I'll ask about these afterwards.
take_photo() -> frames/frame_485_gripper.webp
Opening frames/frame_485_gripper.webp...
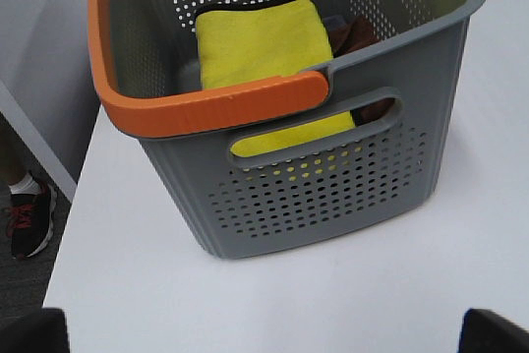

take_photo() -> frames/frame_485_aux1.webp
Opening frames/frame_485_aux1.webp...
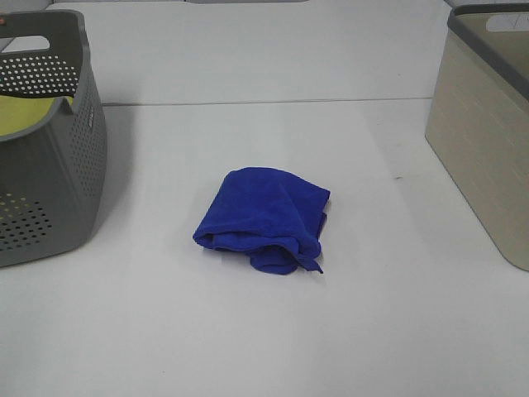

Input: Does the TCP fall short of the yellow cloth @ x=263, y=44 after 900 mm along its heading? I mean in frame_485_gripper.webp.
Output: nope
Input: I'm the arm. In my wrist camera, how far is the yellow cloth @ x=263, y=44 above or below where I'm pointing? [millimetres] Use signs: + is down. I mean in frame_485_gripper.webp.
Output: -58
